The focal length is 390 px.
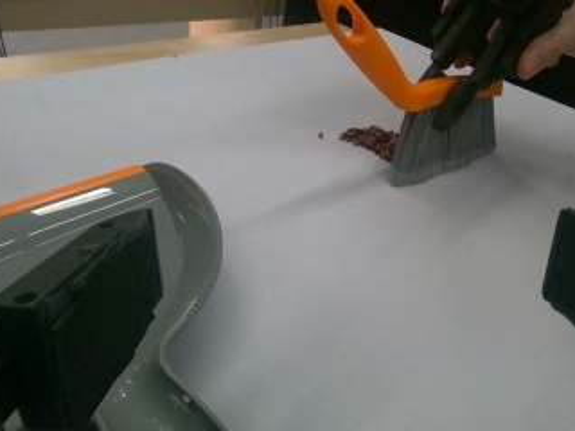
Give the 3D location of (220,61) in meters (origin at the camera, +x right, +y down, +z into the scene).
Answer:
(-0.076, -0.175, 0.448)

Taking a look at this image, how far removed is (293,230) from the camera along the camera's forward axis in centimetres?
24.9

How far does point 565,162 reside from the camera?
0.380 metres

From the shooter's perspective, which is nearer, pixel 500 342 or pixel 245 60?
pixel 500 342

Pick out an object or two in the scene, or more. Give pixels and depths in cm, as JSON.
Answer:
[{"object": "bristles", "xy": [446, 146], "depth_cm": 32.5}, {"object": "dustpan", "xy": [56, 223], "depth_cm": 22.5}]

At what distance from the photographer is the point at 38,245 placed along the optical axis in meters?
0.212

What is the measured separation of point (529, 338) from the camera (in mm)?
208

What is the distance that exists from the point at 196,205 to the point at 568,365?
221 millimetres

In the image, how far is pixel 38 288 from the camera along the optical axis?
0.062 meters

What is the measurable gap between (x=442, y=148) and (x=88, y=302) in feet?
1.025

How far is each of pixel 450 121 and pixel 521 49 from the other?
67 mm

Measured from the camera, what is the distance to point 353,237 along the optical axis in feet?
0.826

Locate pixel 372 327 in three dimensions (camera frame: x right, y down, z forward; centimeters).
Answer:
(4.5, 5.9, 20.1)

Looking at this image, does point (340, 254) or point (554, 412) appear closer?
point (554, 412)

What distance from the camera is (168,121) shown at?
33.1 cm

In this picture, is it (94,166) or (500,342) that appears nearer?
(500,342)

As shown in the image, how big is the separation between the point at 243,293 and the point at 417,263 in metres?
0.112

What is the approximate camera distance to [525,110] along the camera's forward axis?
477 millimetres
